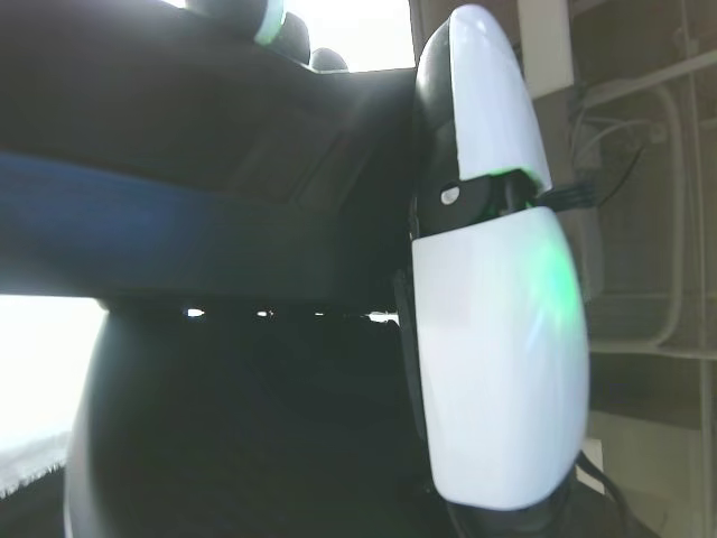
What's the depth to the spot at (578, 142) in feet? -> Around 6.4 feet
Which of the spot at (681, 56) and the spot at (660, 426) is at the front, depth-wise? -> The spot at (681, 56)
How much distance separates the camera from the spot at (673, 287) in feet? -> Around 6.5 feet
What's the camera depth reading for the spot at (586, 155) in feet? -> Around 6.4 feet
